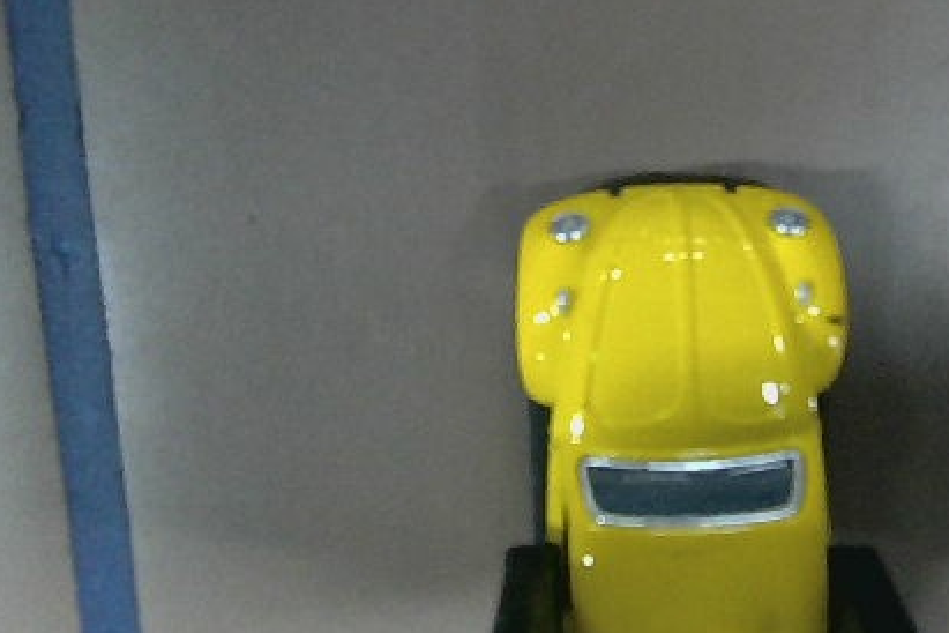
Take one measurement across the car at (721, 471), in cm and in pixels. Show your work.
Real span ≈ 3.7 cm
Opposite edges: (546, 471), (823, 471)
Span in pixels = 823 - 546 = 277 px
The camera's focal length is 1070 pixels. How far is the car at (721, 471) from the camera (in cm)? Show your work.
Distance from the camera = focal length * real span / span in pixels = 1070 * 3.7 / 277 = 14.3 cm
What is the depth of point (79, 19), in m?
0.17
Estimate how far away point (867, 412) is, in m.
0.18
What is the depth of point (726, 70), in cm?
17.1
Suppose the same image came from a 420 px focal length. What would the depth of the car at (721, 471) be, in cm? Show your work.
Distance from the camera = focal length * real span / span in pixels = 420 * 3.7 / 277 = 5.6 cm
